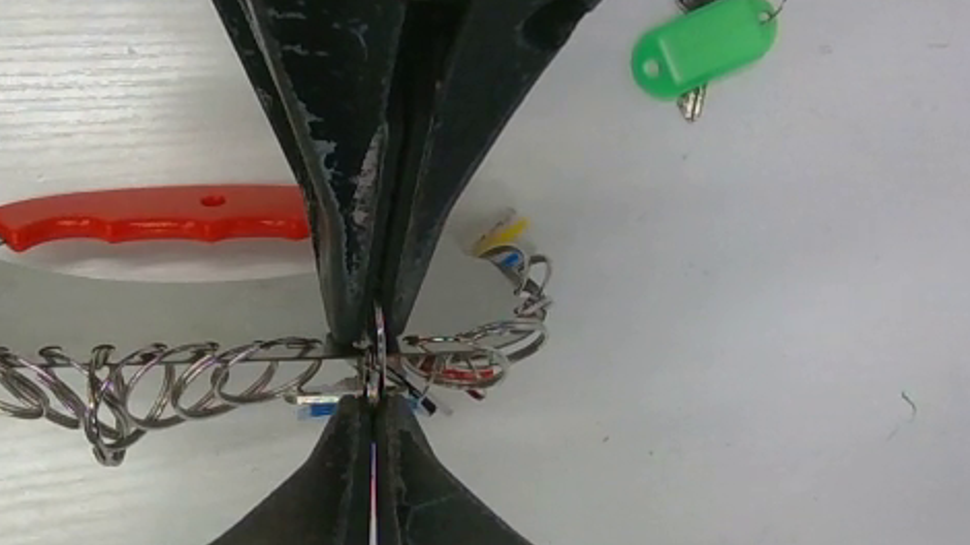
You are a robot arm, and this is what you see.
Operator: Say the depth of the green-tagged key.
Options: 24.5cm | 115.1cm | 53.1cm | 249.6cm
Robot: 24.5cm
Operator: In the real world, how wide is the green-tagged key?
Options: 2.1cm | 1.0cm
Robot: 2.1cm
Operator: Measure the green-tagged key for me, longest side.
Options: 4.9cm | 1.5cm | 8.9cm | 2.7cm
Robot: 4.9cm
